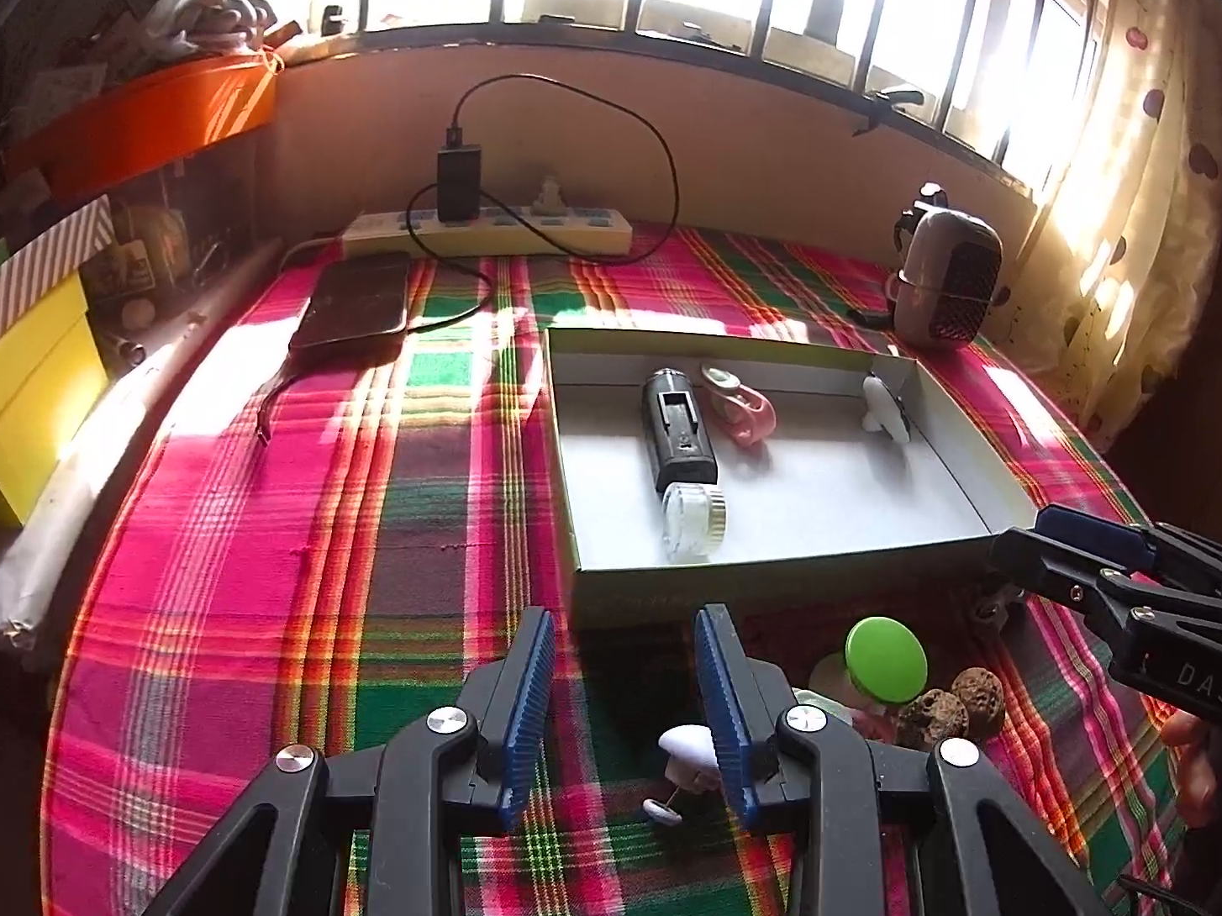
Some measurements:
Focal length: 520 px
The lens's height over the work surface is 161 millimetres.
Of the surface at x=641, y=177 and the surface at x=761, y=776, the surface at x=641, y=177 is lower.
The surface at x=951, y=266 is 88 millimetres above the work surface.
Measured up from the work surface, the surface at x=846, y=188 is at 91 millimetres.
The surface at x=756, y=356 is 26 millimetres above the work surface.
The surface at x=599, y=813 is 0 millimetres above the work surface.
